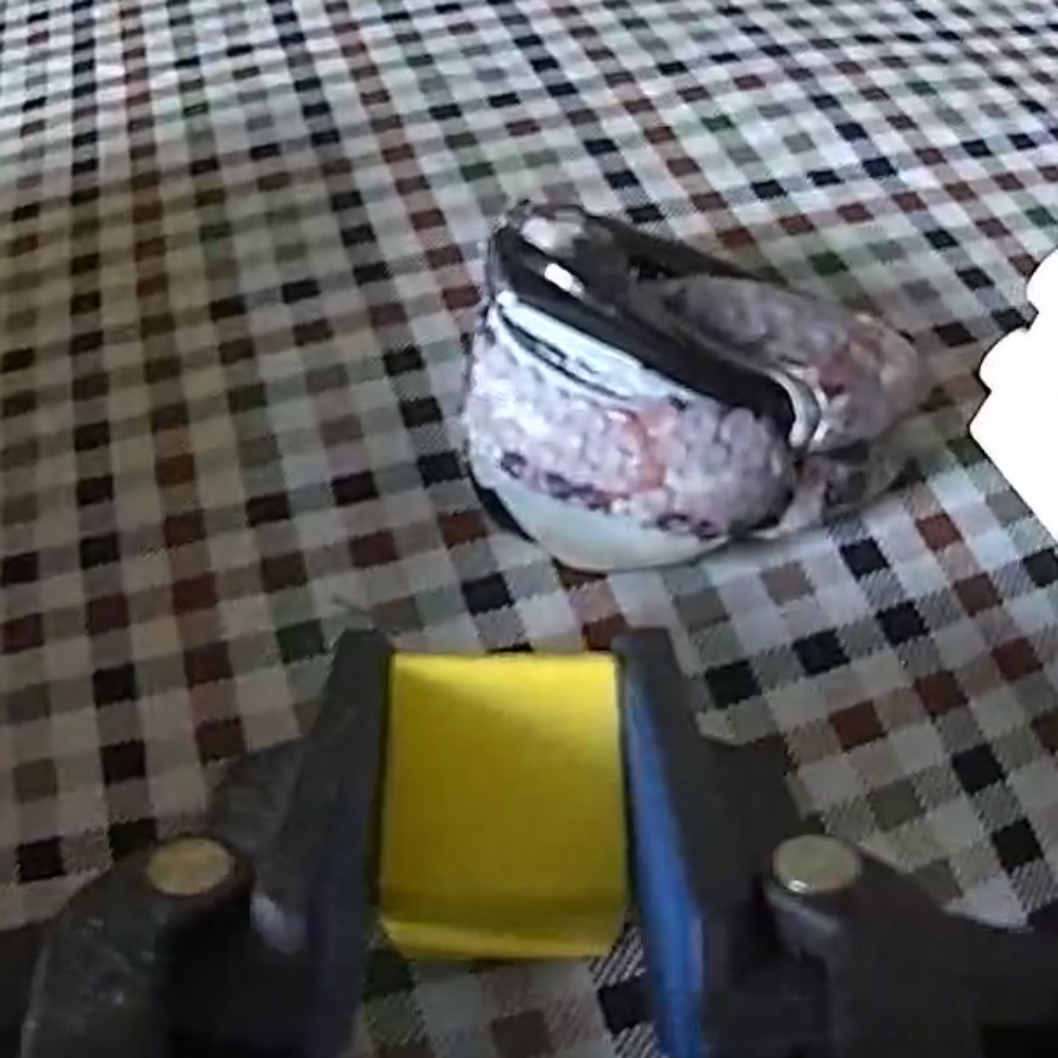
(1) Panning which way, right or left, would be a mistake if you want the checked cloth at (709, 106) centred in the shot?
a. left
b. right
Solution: a. left
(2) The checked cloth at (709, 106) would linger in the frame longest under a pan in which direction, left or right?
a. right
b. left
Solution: a. right
